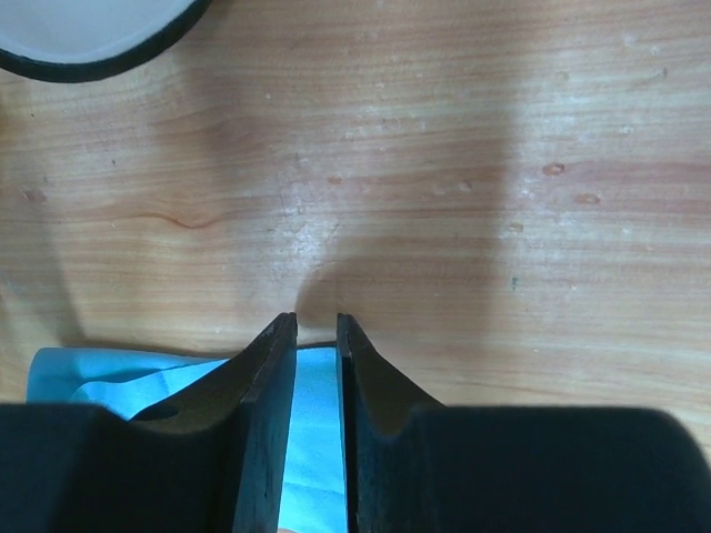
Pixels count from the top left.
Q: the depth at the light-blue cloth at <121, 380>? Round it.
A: about 18 centimeters
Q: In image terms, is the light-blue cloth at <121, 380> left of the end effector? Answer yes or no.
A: yes
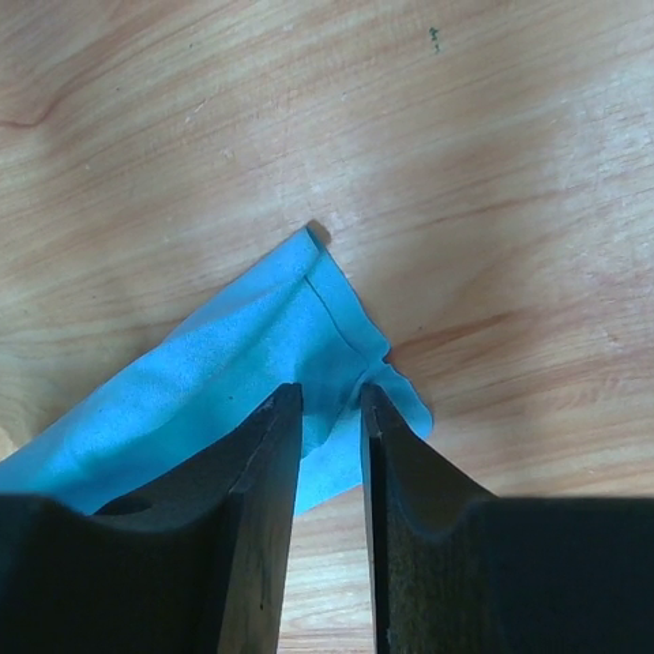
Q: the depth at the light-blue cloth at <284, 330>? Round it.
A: about 14 centimeters
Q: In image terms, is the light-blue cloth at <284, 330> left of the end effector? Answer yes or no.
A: yes
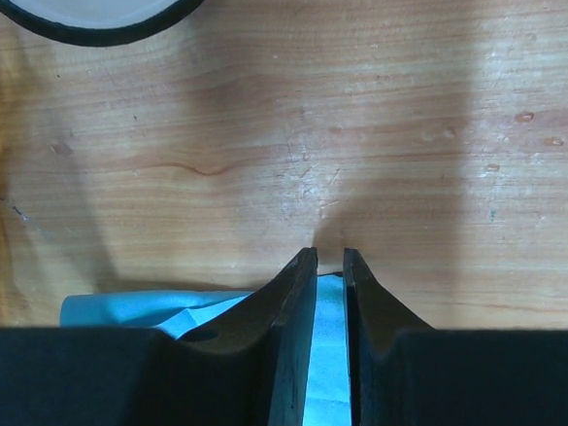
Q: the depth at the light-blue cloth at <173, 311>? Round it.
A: about 17 centimeters
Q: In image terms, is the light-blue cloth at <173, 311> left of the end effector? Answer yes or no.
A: yes
